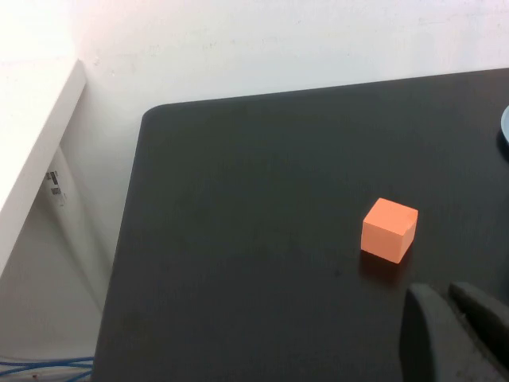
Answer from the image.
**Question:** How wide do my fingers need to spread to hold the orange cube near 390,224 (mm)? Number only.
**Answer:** 50

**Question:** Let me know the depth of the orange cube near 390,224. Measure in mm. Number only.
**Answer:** 420

